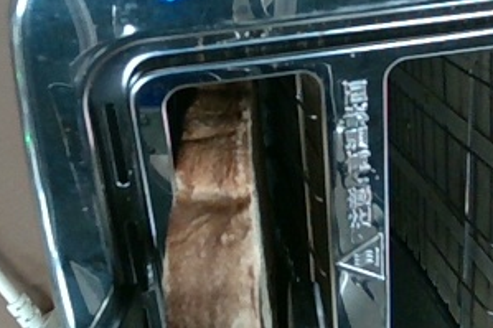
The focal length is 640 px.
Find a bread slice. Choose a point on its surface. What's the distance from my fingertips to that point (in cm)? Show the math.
Where the fingertips would meet: at (217, 319), depth: about 16.4 cm
Bread slice: at (216, 294), depth: about 12.4 cm
Forward = object depth - fingertip depth = 12.4 - 16.4 = -4.0 cm
Right of the fingertips: about 0.2 cm
Down from the fingertips: about -2.0 cm
Straight-line distance = sqrt(forward^2 + right^2 + down^2) = sqrt((-4.0)^2 + 0.2^2 + (-2.0)^2) = 4.5 cm
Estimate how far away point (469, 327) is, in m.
0.203
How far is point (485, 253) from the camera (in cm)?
18.7
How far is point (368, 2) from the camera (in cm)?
14.0
